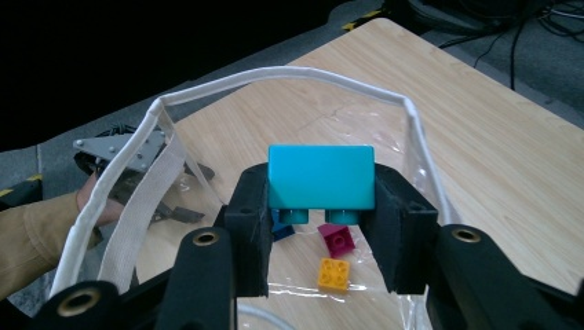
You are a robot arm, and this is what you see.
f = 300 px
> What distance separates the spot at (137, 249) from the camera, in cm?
24.2 cm
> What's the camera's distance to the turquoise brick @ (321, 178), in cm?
9.0 cm
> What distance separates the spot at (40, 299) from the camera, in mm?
1056 mm
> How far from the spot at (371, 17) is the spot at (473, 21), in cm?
51.1 cm
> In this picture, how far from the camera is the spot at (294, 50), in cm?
162.7 cm
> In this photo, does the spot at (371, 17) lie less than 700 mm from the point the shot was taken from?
no
